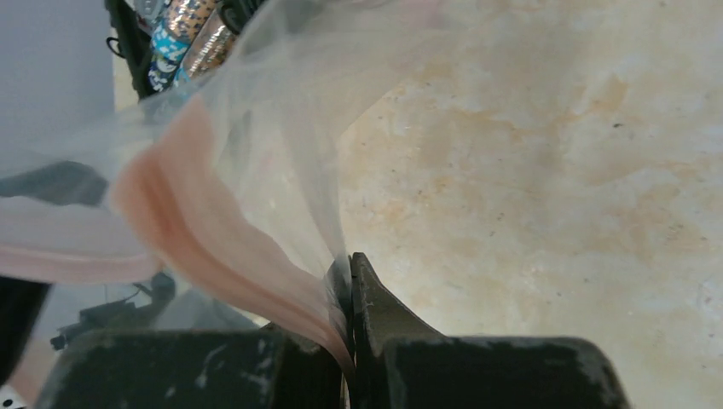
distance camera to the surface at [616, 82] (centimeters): 20.0
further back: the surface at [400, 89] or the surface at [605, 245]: surface at [400, 89]
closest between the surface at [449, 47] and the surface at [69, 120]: surface at [449, 47]
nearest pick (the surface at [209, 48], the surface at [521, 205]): surface at [521, 205]
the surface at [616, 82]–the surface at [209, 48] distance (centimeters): 29.7
